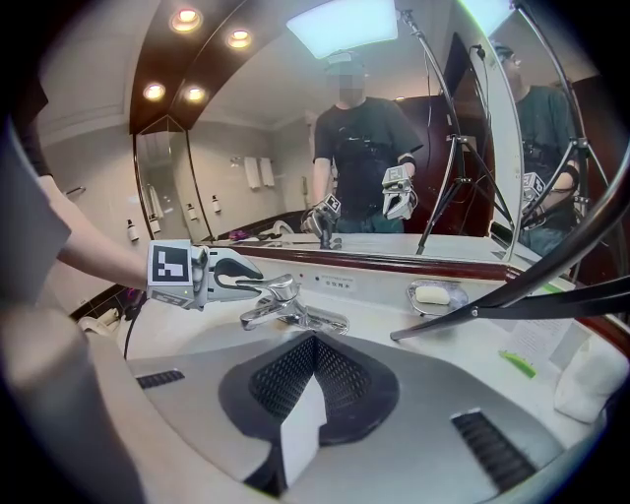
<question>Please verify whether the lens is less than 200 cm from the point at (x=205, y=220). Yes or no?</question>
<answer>yes</answer>
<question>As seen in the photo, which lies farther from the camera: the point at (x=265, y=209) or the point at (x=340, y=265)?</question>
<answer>the point at (x=265, y=209)</answer>
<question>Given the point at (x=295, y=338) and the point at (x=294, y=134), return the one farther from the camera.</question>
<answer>the point at (x=294, y=134)</answer>
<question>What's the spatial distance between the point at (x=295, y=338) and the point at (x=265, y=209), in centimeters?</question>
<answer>193 cm</answer>
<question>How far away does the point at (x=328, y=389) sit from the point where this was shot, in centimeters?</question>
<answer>8 cm</answer>
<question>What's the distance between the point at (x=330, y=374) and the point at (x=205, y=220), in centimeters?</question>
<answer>161 cm</answer>
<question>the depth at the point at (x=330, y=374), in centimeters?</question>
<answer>8 cm</answer>
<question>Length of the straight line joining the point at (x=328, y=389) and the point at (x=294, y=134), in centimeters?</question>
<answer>224 cm</answer>
